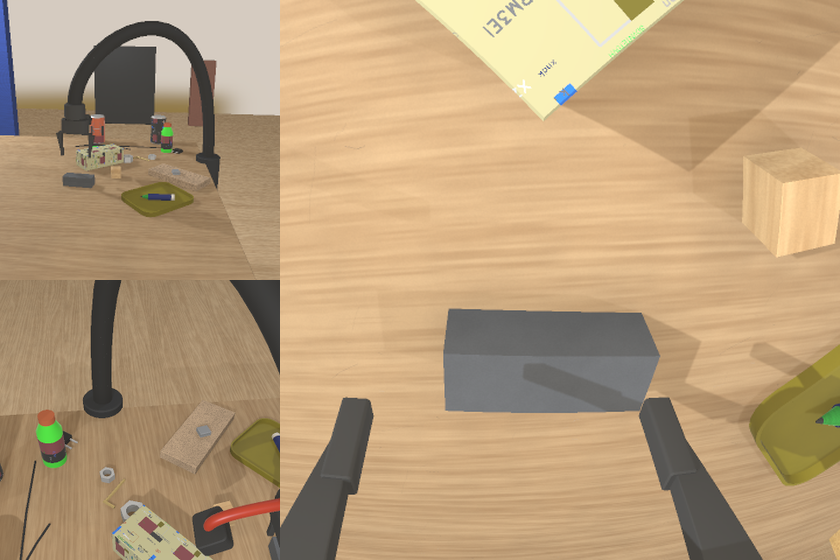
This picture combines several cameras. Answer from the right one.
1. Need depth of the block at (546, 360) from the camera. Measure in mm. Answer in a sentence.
The block at (546, 360) is at a depth of 176 mm.
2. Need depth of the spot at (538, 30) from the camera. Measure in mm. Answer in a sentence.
The spot at (538, 30) is at a depth of 90 mm.
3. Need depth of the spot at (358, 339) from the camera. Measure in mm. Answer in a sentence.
The spot at (358, 339) is at a depth of 195 mm.
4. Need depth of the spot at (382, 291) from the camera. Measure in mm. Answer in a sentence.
The spot at (382, 291) is at a depth of 183 mm.
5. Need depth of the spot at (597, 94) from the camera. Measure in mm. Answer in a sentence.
The spot at (597, 94) is at a depth of 152 mm.
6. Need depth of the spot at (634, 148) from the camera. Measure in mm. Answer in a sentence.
The spot at (634, 148) is at a depth of 165 mm.
